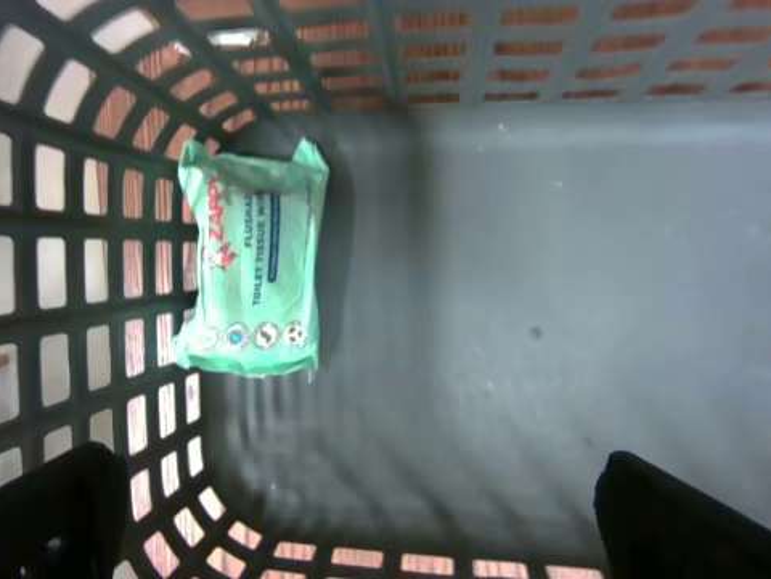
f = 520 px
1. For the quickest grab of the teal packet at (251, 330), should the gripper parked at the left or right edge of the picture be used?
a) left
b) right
a)
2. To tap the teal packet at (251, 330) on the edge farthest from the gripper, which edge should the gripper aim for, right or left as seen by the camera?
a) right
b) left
b)
